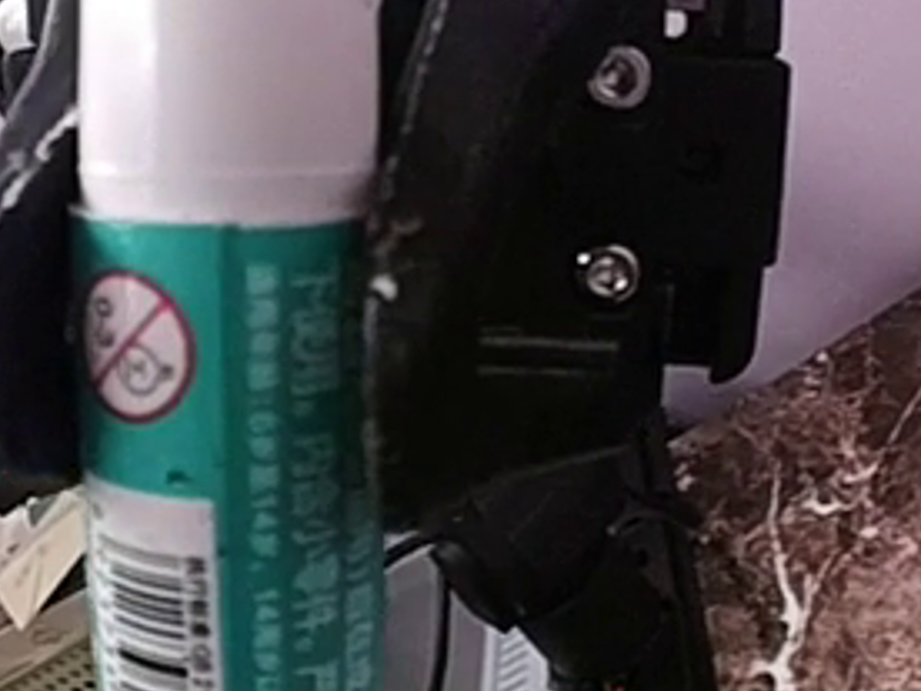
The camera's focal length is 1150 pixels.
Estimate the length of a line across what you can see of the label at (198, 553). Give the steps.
True span ≈ 2.1 cm
Edge pixels: (92, 558), (379, 545)
Apparent span = √((379 - 92)² + (558 - 545)²) = 287 px
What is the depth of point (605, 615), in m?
0.500
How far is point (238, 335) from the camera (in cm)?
7.2
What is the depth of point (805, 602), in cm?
48.0
